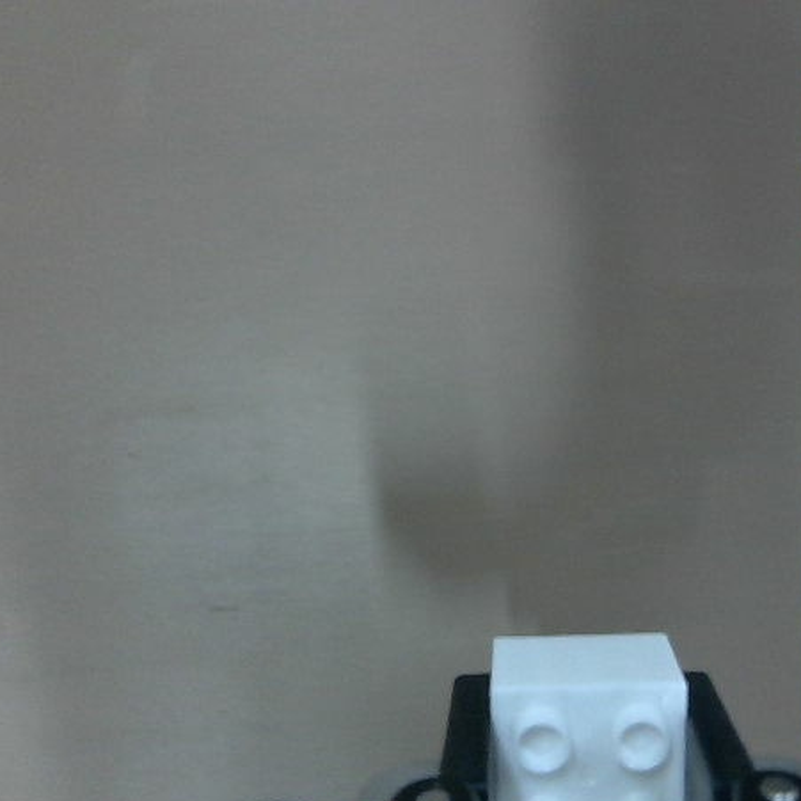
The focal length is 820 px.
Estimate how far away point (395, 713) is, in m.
0.213
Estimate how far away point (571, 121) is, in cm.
19.7
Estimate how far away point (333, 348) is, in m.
0.201
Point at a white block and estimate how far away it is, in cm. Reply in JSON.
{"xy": [588, 709], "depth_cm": 13.8}
